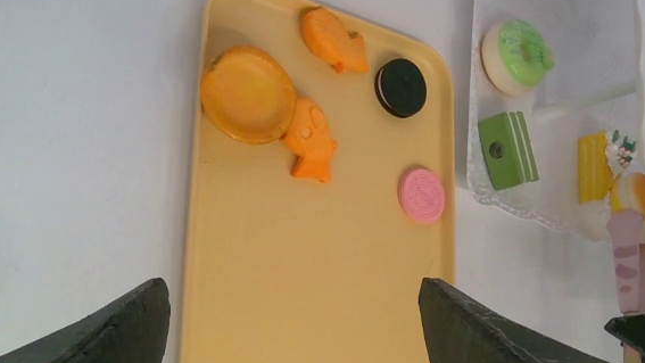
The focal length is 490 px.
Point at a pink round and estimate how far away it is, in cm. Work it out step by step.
Pixel: (422, 195)
Opposite edges: (422, 167), (422, 223)
Size in pixels = 223 − 167 = 56 px
Physical size ≈ 4.6 cm
Depth = focal length × physical size ÷ size in pixels = 490 × 4.6 ÷ 56 = 40.2 cm
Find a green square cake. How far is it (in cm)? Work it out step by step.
Pixel: (507, 149)
Opposite edges: (499, 114), (516, 186)
Size in pixels = √((516 − 499)² + (186 − 114)²) = 74 px
Physical size ≈ 6.5 cm
Depth = focal length × physical size ÷ size in pixels = 490 × 6.5 ÷ 74 = 43.0 cm
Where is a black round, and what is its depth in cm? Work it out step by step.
Pixel: (400, 87)
Opposite edges: (388, 62), (414, 114)
Size in pixels = √((414 − 388)² + (114 − 62)²) = 58 px
Physical size ≈ 4.6 cm
Depth = focal length × physical size ÷ size in pixels = 490 × 4.6 ÷ 58 = 38.9 cm
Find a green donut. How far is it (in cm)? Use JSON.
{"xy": [518, 52], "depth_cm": 43.7}
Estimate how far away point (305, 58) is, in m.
0.360
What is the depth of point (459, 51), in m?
0.447
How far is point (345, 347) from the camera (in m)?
0.353
